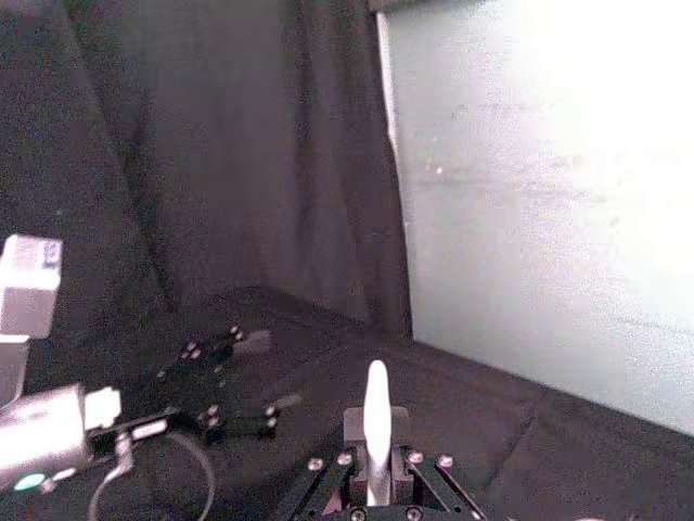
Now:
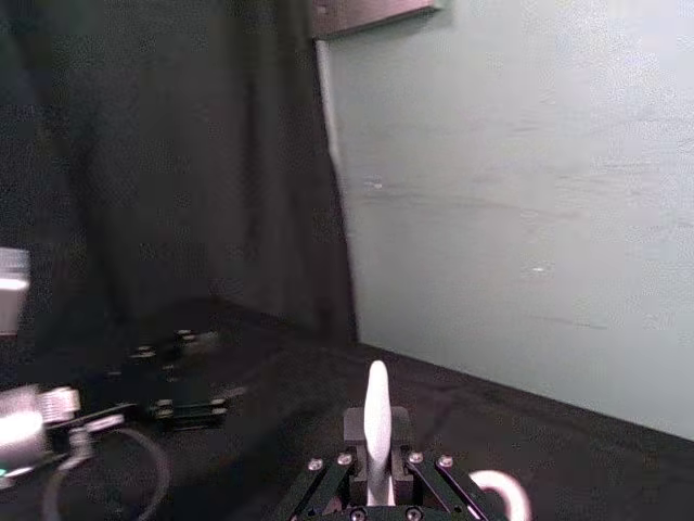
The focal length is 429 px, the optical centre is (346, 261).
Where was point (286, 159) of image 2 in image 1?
[341, 142]
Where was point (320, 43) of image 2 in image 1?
[379, 16]
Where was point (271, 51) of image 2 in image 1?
[327, 26]
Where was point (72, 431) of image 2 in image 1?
[115, 439]
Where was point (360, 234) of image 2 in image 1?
[418, 224]
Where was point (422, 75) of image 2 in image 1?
[495, 47]
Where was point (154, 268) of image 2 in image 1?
[205, 257]
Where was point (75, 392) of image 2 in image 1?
[117, 395]
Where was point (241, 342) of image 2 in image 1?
[292, 338]
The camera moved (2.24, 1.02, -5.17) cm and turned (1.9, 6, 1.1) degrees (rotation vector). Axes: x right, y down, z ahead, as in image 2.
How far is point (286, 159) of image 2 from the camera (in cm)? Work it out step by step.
Match in image 1: (341, 142)
Lens distortion: small
Without the rotation = (341, 142) rotated by (-1.9, -6, -1.1) degrees = (294, 157)
Parallax in x = 294 − 286 = 8 px, too small to triangulate
Depth by eye ≈ 87.9 cm
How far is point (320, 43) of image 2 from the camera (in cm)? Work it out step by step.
Match in image 1: (379, 16)
Lens distortion: small
Without the rotation = (379, 16) rotated by (-1.9, -6, -1.1) degrees = (329, 35)
Parallax in x = 329 − 320 = 9 px, too small to triangulate
Depth by eye ≈ 84.7 cm
